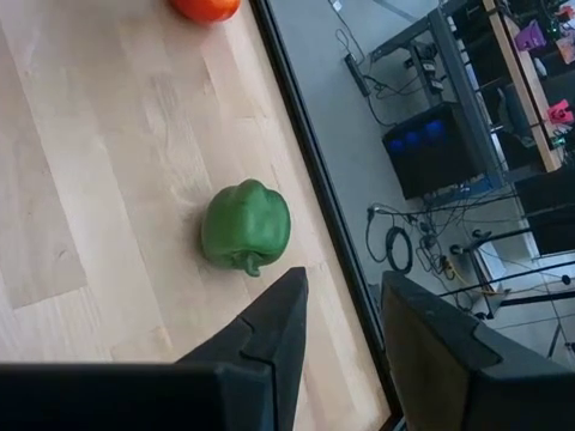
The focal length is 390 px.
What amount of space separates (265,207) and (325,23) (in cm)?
240.3

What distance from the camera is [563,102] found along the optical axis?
244.4cm

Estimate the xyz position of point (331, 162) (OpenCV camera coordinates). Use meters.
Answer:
(0.233, -0.280, 2.036)

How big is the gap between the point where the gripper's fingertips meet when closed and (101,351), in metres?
0.258

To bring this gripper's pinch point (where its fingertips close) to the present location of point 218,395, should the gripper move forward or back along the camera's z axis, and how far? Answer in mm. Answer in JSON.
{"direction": "back", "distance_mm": 72}

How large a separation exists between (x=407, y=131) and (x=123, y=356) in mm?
2381

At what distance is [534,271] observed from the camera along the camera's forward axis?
10.018 feet

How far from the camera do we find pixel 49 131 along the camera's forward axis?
315 mm

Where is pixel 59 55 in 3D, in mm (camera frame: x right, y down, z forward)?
(-191, -134, 337)

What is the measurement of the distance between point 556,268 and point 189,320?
3.547 m

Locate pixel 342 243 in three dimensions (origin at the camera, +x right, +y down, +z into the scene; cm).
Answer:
(7.3, 3.7, 51.2)

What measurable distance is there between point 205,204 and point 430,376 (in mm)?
346

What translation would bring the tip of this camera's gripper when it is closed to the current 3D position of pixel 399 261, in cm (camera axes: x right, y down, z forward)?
(64.1, 25.2, 212.6)

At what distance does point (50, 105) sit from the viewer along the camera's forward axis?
321mm

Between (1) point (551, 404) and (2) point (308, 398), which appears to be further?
(2) point (308, 398)

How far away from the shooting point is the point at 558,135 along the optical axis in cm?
235.6

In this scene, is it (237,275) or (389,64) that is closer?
(237,275)

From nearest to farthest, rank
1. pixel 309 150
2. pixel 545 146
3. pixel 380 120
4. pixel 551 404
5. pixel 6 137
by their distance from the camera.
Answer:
pixel 551 404
pixel 6 137
pixel 309 150
pixel 545 146
pixel 380 120

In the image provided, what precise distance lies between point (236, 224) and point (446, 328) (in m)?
0.281

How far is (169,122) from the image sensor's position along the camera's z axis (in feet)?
1.295

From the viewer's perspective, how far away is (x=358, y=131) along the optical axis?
2.323m

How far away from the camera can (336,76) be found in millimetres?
2327

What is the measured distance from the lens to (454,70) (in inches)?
96.34

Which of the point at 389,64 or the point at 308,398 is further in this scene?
the point at 389,64

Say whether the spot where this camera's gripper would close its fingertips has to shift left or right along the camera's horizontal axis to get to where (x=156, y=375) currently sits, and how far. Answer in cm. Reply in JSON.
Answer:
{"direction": "left", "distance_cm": 3.0}

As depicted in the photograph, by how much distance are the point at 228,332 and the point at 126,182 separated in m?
0.310

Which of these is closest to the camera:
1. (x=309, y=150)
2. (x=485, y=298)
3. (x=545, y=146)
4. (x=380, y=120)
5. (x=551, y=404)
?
(x=551, y=404)
